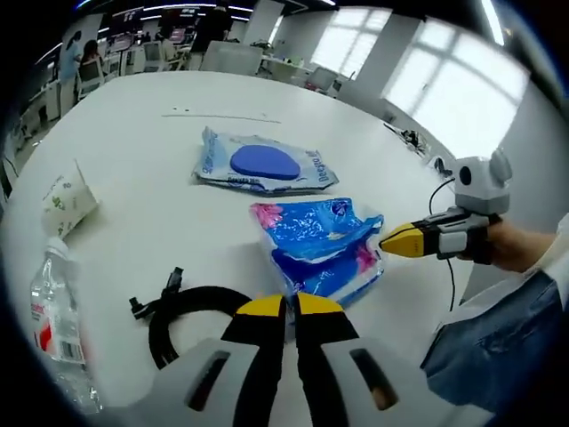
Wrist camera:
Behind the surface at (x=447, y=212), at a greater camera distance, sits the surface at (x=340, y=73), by 251.9 centimeters.
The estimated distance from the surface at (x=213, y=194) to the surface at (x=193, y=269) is 10.0 centimeters.
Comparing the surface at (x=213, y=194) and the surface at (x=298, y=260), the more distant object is the surface at (x=213, y=194).
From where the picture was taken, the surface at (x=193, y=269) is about 15.3 centimeters away.
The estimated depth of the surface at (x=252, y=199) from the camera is 23.7 centimeters.
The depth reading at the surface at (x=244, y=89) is 56.3 centimeters.
